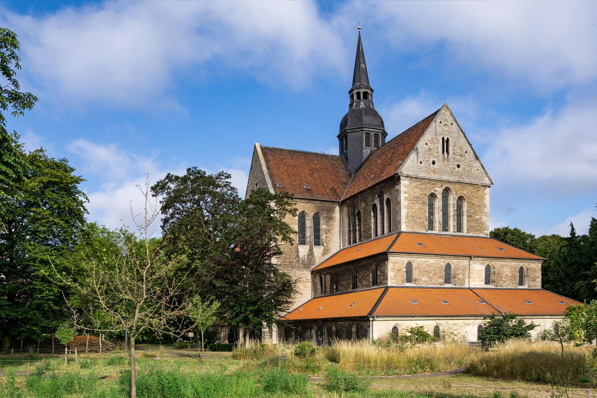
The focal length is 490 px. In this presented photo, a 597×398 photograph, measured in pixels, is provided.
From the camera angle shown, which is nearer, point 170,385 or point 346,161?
point 170,385

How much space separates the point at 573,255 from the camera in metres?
39.2

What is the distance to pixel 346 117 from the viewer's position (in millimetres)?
45094

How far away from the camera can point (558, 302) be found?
31.5 metres

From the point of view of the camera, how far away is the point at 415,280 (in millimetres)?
30672

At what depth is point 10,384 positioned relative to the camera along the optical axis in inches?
540

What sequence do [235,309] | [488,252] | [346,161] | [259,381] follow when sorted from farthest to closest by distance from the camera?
[346,161] > [488,252] > [235,309] > [259,381]

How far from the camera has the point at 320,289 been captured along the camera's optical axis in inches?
1496

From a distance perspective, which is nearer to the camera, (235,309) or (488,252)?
(235,309)

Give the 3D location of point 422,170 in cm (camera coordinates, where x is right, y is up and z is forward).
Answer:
(854, 194, 3394)

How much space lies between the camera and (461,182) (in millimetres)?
35094

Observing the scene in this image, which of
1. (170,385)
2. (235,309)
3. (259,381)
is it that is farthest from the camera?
(235,309)

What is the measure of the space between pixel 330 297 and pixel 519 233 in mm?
27128

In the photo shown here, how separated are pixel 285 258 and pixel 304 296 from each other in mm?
3315

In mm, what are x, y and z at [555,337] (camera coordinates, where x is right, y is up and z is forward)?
(10950, -5903, 21078)

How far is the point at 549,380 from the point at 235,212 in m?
24.1

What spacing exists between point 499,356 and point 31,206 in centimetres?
2827

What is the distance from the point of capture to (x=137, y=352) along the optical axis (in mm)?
31016

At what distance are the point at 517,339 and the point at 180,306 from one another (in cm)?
1780

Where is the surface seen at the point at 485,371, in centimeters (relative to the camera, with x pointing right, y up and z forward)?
(641, -590, 1689)

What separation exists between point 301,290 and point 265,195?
834 centimetres

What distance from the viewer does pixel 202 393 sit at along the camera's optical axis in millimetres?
11453

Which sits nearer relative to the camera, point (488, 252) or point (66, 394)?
point (66, 394)
